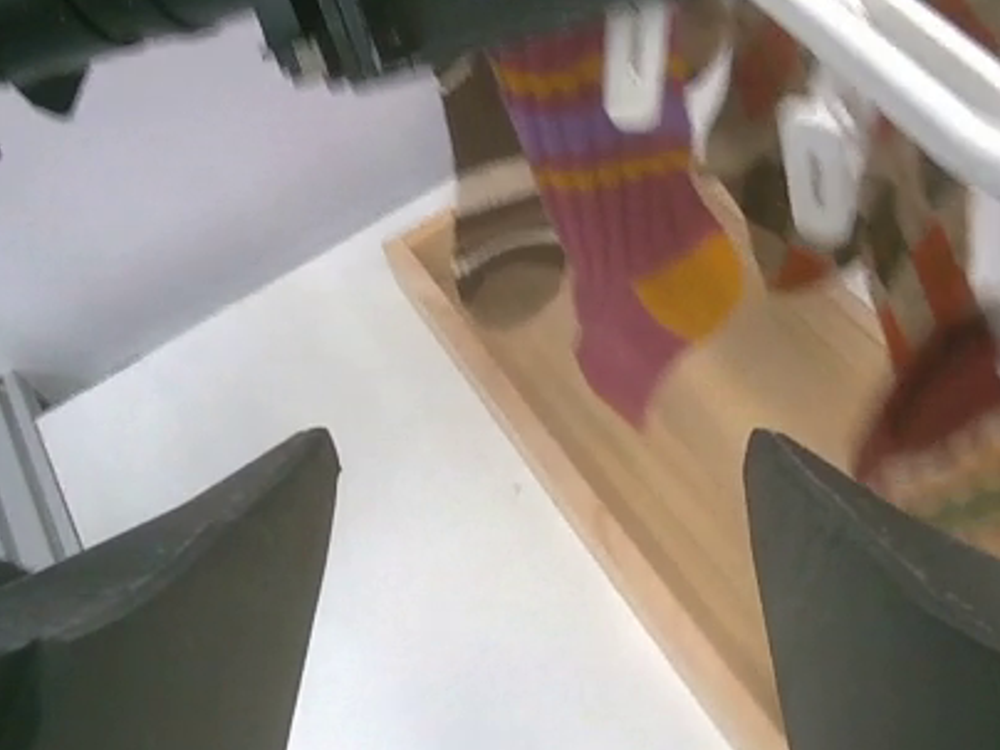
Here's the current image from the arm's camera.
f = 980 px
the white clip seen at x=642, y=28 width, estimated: 1.4 centimeters.
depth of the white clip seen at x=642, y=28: 22.6 centimeters.
